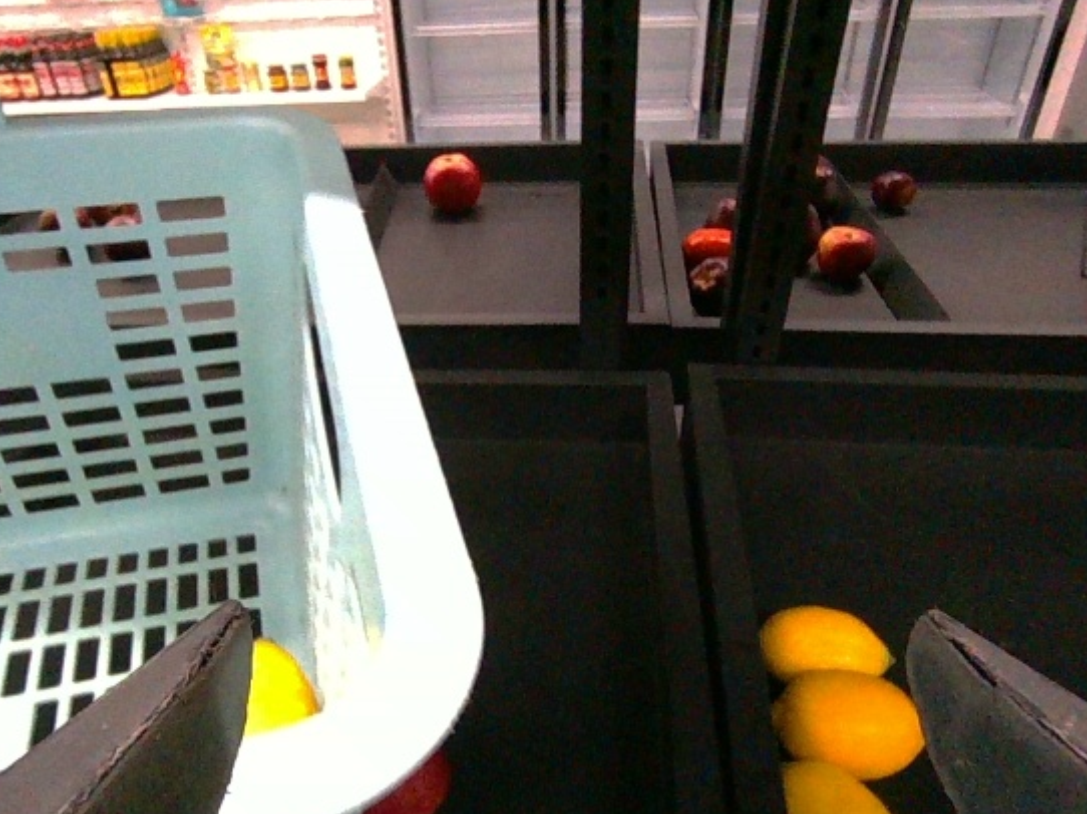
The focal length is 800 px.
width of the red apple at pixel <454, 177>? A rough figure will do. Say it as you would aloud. Ninety-six millimetres.
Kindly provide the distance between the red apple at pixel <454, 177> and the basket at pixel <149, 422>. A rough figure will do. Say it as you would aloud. One thousand ninety-three millimetres.
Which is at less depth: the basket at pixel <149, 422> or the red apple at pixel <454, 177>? The basket.
